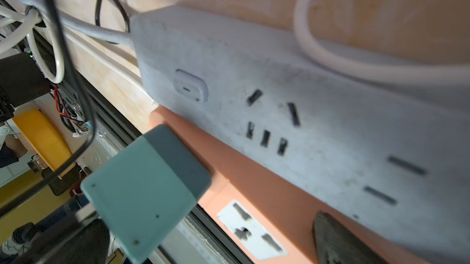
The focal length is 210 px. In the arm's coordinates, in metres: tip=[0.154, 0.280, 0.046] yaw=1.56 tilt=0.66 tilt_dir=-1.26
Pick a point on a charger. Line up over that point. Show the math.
Charger: at (146, 191)
Going straight down, the gripper lands at: (228, 207)
Gap right in the picture ~ -0.028 m
Gap up in the picture ~ 0.016 m
Picture right, in the arm's axes = (cos(yaw), sin(yaw)) = (cos(1.56), sin(1.56)) = (0.011, 1.000)
Picture up, in the arm's axes = (-sin(yaw), cos(yaw)) = (-1.000, 0.011)
Move = gap right * picture right + gap up * picture up = -0.028 * (0.011, 1.000) + 0.016 * (-1.000, 0.011) = (-0.016, -0.028) m
Target = tip + move = (0.154, 0.280) + (-0.016, -0.028) = (0.138, 0.252) m
Length of the move = sqrt((-0.016)**2 + (-0.028)**2) = 0.032 m
Lined up before moving (within 0.02 m)? 0.032 >= 0.02, so no
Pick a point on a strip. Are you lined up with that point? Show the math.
Strip: at (258, 188)
Going straight down, the gripper lands at: (228, 207)
Gap right in the picture ~ 0.011 m
Gap up in the picture ~ 0.016 m
Picture right, in the arm's axes = (cos(yaw), sin(yaw)) = (cos(1.56), sin(1.56)) = (0.011, 1.000)
Picture up, in the arm's axes = (-sin(yaw), cos(yaw)) = (-1.000, 0.011)
Move = gap right * picture right + gap up * picture up = 0.011 * (0.011, 1.000) + 0.016 * (-1.000, 0.011) = (-0.016, 0.011) m
Target = tip + move = (0.154, 0.280) + (-0.016, 0.011) = (0.138, 0.291) m
Length of the move = sqrt((-0.016)**2 + 0.011**2) = 0.019 m
Lined up (within 0.02 m)? 0.019 < 0.02, so yes
